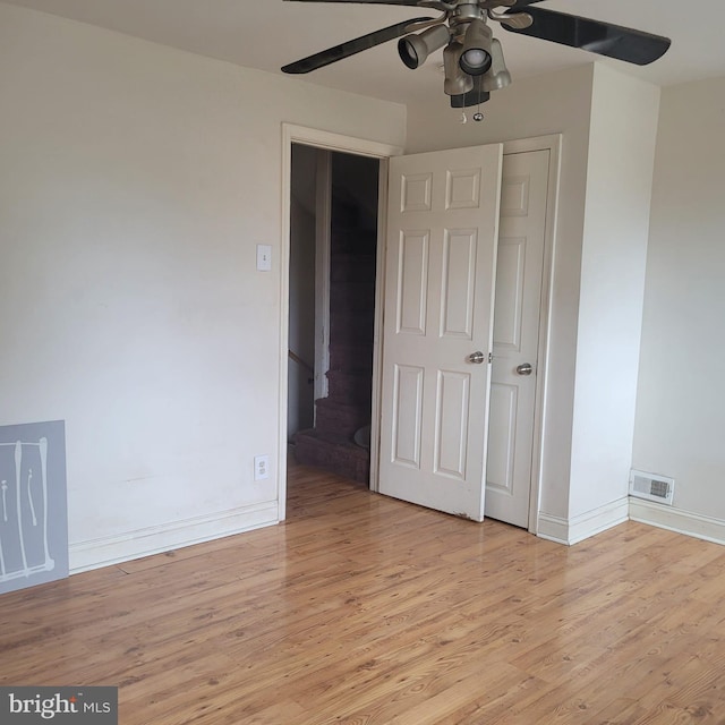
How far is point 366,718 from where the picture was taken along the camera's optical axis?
209 cm

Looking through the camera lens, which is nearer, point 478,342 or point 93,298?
point 93,298

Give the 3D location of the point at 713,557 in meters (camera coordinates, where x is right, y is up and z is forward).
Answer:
(1.74, -0.97, 3.40)

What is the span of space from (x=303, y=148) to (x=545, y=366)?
2885 millimetres

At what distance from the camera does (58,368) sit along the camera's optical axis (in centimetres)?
291

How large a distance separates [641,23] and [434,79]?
3.68 ft

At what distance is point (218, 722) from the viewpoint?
206 cm

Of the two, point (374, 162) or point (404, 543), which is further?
point (374, 162)

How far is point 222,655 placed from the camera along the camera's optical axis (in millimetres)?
2424

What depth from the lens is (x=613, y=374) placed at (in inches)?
145

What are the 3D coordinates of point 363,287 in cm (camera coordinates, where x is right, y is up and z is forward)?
(0, 56, 514)

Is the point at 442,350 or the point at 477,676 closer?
the point at 477,676

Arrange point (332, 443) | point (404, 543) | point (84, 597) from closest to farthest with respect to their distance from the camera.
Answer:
point (84, 597), point (404, 543), point (332, 443)

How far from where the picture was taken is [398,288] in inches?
159

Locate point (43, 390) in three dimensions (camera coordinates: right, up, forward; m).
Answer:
(-1.34, -0.12, 2.88)

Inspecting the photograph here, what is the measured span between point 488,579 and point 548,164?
204 centimetres

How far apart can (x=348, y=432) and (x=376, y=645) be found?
8.22 ft

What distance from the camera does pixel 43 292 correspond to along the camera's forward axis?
2838 mm

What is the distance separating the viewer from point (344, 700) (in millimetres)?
2176

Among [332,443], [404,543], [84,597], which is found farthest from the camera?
[332,443]

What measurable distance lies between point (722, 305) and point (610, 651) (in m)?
1.93

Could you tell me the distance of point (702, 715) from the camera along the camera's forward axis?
2154mm

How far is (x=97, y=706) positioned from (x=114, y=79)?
2.45 m
